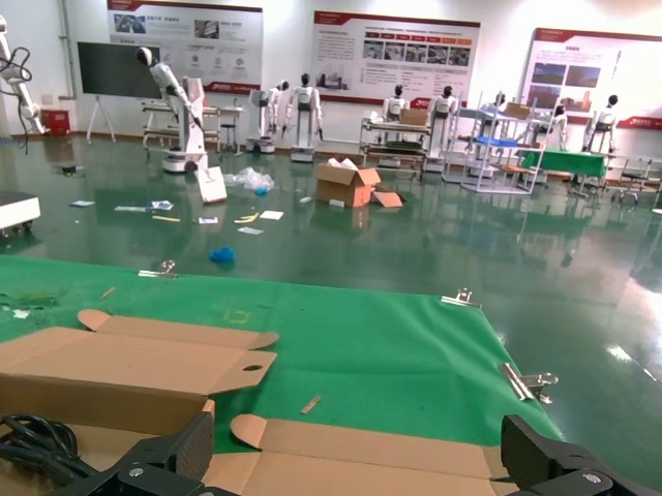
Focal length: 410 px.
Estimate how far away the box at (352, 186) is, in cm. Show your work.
Actual size ≈ 58.6 cm
Opposite edges: (317, 183), (371, 188)
Size in pixels = √((371 - 317)² + (188 - 183)²) = 54 px
Depth = focal length × actual size / size in pixels = 410 × 58.6 / 54 = 444.9 cm
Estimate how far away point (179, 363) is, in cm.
50.4
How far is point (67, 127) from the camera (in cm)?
635.8
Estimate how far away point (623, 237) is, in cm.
410.0
